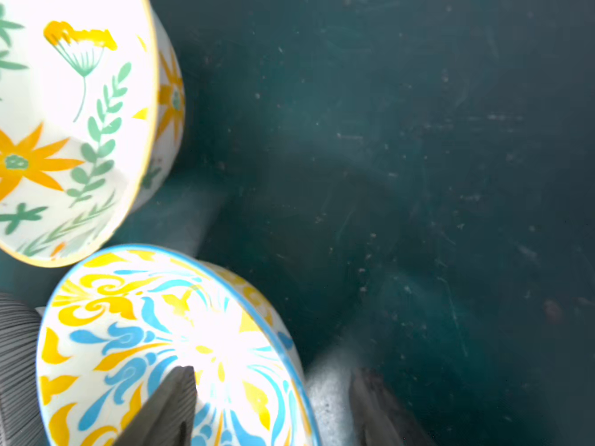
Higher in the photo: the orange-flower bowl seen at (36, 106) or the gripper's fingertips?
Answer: The orange-flower bowl seen at (36, 106) is higher in the photo.
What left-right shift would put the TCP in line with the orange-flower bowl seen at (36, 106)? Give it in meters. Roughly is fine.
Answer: 0.11 meters to the left.
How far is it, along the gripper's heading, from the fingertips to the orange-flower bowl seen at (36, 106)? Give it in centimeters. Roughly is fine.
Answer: It's 9 centimeters.
